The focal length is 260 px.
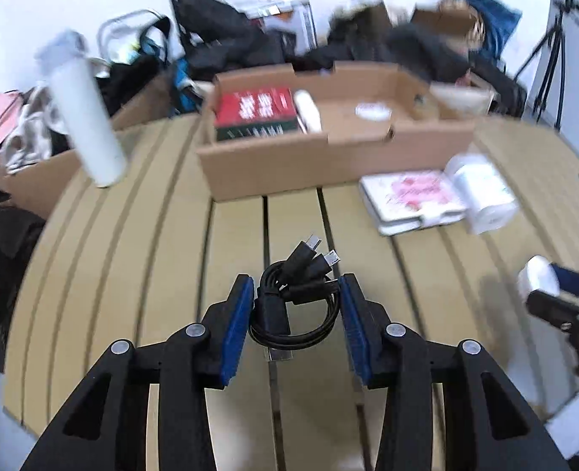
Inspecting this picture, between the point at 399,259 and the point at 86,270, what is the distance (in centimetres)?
32.8

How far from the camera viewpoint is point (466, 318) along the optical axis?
0.590 feet

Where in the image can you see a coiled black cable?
(294,298)

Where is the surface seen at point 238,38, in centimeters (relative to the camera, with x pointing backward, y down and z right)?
(-53.4, -51.3, -14.0)

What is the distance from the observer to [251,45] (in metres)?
0.46

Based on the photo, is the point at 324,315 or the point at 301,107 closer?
the point at 324,315

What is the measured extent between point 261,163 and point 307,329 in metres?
0.15

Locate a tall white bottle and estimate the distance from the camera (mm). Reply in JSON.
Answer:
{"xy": [84, 113], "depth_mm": 223}

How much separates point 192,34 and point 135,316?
0.71 m

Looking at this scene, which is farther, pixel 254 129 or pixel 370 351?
pixel 254 129

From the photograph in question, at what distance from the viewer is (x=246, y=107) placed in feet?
1.09

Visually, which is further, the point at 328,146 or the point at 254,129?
the point at 254,129

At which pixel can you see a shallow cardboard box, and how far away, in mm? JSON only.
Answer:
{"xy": [330, 160], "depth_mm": 248}

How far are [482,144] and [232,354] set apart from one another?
18.39 inches

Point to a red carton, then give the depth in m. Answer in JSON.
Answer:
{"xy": [256, 107], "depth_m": 0.331}

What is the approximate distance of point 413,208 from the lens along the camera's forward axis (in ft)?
0.74

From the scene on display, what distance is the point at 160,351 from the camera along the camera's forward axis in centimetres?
7.2

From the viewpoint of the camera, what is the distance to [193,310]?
0.20 metres

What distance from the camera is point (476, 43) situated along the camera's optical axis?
1.824ft

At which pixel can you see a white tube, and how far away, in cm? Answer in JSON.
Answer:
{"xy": [307, 116], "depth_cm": 33.0}

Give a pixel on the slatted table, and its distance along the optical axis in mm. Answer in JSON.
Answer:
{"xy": [127, 241], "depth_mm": 249}

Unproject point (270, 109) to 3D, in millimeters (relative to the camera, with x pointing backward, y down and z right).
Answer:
(-324, -170, -26)

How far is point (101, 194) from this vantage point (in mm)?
299
